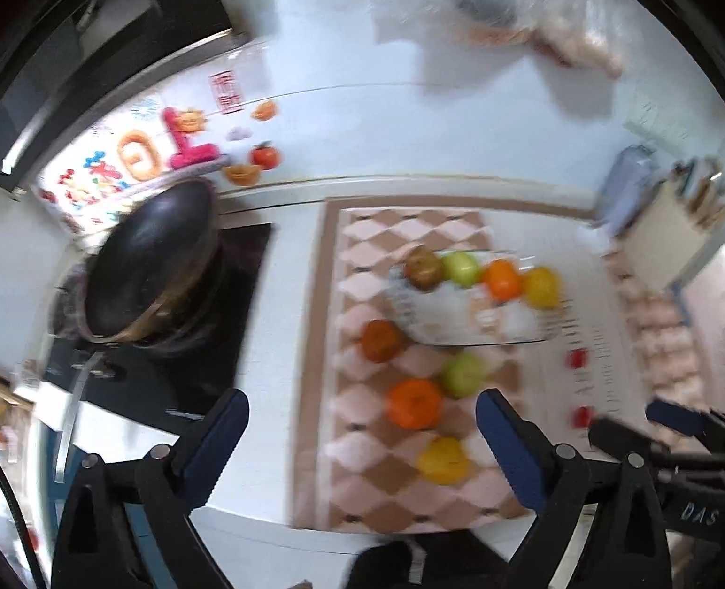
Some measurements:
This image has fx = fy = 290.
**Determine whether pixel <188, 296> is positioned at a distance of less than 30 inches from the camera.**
Yes

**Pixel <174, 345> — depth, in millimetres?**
402 millimetres

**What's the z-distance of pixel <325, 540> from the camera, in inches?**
31.3 inches

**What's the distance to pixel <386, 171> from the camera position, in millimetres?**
514 millimetres

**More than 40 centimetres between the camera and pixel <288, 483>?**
No

